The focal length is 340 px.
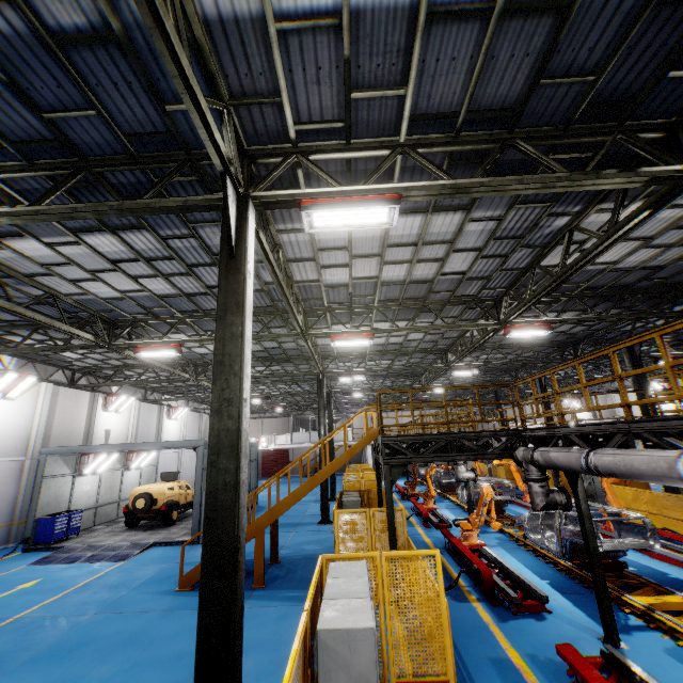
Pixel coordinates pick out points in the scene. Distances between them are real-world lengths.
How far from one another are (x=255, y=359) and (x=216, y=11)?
17.7m

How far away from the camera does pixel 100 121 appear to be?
549 cm

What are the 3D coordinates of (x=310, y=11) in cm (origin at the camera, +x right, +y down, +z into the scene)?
(-39, -409, 423)

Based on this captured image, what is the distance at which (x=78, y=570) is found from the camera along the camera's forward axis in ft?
41.5

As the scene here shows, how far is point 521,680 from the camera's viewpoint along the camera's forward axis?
5859 millimetres

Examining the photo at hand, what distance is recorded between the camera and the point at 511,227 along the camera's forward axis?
887 centimetres

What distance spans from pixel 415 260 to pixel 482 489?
28.4 ft

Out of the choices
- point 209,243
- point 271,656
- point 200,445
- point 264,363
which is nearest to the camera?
point 271,656

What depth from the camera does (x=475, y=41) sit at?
464 cm

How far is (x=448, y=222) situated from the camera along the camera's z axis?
8.52m

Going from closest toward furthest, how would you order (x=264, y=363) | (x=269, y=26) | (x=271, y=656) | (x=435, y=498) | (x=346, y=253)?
1. (x=269, y=26)
2. (x=271, y=656)
3. (x=346, y=253)
4. (x=264, y=363)
5. (x=435, y=498)

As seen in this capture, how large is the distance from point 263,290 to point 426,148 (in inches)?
280

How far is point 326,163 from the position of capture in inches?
258

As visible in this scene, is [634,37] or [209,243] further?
[209,243]

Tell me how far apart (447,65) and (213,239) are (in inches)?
247

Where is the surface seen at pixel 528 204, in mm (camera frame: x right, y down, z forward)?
(4323, -3165, 7883)

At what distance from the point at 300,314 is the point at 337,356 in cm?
819

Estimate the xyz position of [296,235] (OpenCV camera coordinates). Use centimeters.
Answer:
(-116, -271, 873)

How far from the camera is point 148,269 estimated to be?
1000cm

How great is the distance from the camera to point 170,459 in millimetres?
31359

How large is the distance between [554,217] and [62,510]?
79.8 feet

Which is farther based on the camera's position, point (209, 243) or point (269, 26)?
point (209, 243)

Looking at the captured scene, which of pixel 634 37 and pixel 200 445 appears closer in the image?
pixel 634 37
